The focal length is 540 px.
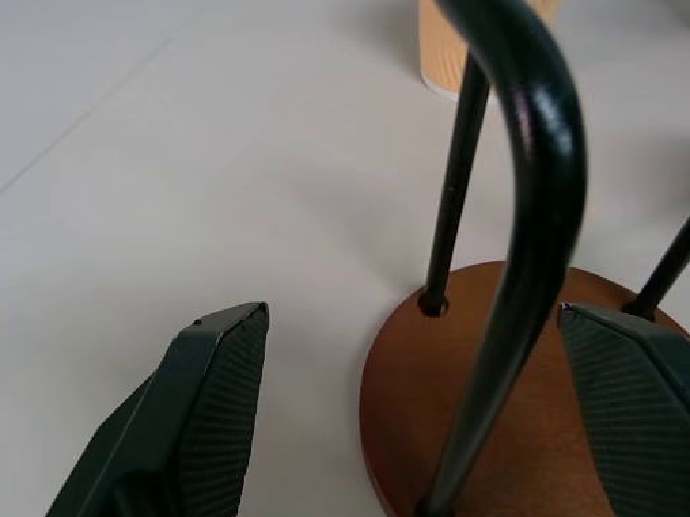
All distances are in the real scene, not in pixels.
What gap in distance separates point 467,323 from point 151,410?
117 millimetres

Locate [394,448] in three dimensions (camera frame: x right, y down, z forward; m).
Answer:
(0.013, 0.050, 0.138)

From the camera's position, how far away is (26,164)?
237 mm

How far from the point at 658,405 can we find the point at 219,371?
0.059 metres

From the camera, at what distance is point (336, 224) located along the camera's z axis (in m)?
0.200

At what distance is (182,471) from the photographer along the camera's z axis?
0.061 m

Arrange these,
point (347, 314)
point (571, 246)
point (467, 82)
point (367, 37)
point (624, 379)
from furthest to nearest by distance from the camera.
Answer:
point (367, 37) → point (347, 314) → point (467, 82) → point (624, 379) → point (571, 246)

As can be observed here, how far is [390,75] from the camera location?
0.868 feet

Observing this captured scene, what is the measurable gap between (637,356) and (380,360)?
0.299 feet

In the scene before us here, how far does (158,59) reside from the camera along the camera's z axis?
11.32 inches

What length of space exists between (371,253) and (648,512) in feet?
0.429

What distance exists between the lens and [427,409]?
0.145 m

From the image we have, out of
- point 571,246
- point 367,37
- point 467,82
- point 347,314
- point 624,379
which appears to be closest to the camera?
point 571,246

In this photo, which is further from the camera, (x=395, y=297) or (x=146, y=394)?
(x=395, y=297)

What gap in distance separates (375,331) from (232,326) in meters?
0.092

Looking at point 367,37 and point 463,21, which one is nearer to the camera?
point 463,21

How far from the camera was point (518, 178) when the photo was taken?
0.175 ft

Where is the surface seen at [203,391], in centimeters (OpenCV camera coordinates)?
(-1.8, 1.7, 6.7)

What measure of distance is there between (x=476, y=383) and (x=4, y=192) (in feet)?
0.757

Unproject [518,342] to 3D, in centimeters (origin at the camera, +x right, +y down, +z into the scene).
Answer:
(2.0, 1.0, 6.0)

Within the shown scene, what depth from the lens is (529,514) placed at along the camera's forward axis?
0.124m

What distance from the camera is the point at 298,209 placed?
20.6 cm
